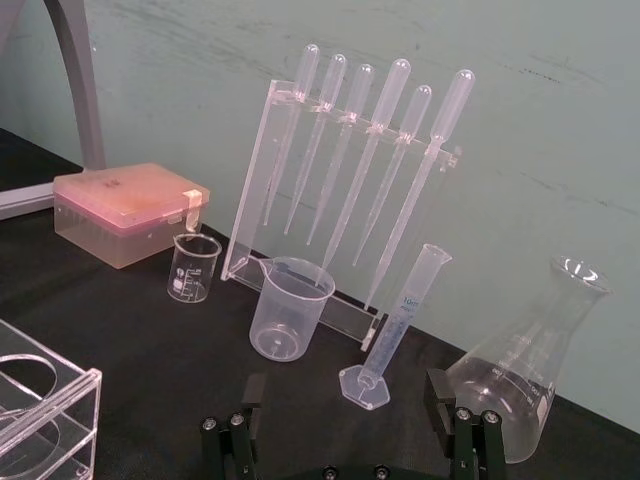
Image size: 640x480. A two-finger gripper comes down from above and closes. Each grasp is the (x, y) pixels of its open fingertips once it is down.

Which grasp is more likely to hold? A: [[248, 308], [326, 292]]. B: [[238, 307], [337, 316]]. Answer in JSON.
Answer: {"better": "B", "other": "blocked"}

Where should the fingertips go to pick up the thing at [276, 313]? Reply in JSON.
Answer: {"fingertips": [[238, 288], [335, 321]]}

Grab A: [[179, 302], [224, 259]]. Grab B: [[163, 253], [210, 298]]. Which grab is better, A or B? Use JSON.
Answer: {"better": "B", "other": "blocked"}

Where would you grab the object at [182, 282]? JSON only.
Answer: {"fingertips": [[171, 252], [217, 294]]}

